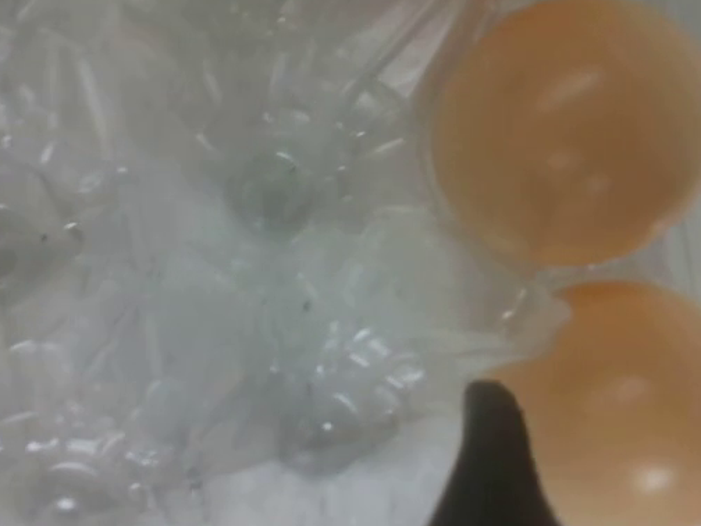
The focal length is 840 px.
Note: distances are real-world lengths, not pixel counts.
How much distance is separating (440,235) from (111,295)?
68mm

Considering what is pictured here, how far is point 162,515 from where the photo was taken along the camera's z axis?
6.84 inches

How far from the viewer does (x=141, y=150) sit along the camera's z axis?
0.562 ft

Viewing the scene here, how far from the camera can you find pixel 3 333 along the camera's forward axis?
6.62 inches

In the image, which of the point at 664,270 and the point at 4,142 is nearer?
the point at 4,142

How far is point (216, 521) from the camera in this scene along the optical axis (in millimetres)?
176

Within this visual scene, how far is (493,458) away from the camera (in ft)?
0.298

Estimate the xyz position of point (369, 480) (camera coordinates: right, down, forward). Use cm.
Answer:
(0.4, 4.7, 18.2)

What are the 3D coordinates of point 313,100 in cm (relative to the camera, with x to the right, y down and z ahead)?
(-0.7, -3.3, 17.1)

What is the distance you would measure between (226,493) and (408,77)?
0.094 metres

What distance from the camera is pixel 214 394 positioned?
6.89 inches

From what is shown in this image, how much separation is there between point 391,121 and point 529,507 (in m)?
0.106

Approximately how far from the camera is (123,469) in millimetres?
171

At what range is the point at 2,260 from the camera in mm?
165

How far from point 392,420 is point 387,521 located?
0.022 m

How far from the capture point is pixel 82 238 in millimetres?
169

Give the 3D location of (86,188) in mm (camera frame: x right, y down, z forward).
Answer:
(-52, -15, 168)

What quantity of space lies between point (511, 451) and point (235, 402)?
9.4 centimetres

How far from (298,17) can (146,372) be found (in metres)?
0.077
